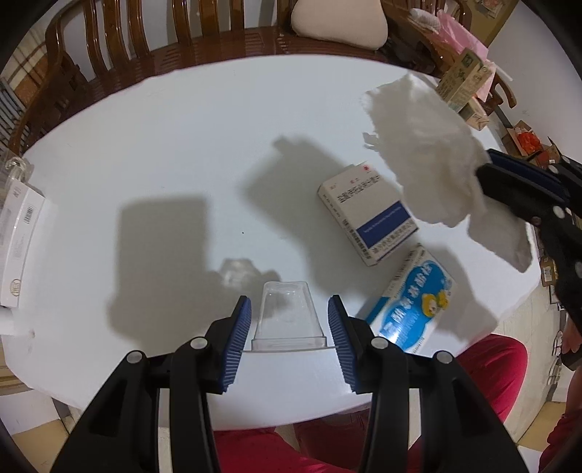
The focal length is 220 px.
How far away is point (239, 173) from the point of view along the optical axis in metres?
0.218

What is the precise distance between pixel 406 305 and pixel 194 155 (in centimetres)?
26.6

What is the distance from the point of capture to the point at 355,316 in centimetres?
19.6

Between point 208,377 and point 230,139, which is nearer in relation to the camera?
point 208,377

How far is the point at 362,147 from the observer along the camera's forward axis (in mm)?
241

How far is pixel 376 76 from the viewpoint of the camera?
0.946 feet

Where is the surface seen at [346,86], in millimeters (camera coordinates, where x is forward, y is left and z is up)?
(270, -87, 241)

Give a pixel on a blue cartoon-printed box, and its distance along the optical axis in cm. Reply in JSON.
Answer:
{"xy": [411, 306], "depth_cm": 17.8}

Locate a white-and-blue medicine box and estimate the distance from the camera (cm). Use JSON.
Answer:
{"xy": [367, 215], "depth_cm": 19.7}

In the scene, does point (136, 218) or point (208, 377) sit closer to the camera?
point (208, 377)

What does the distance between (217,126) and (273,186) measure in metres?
0.109

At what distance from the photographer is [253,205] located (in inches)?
8.33

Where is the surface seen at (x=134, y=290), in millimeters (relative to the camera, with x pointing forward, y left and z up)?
(180, 154, -45)

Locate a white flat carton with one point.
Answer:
[18, 247]

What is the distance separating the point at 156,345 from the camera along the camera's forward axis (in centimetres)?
17.1

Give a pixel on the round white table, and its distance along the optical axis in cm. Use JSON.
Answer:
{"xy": [164, 153], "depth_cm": 21.7}

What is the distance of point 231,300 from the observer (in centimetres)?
18.9

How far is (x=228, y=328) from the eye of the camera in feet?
0.286

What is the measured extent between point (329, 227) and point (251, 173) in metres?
0.096

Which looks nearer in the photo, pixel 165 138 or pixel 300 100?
pixel 165 138

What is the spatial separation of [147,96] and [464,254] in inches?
20.06
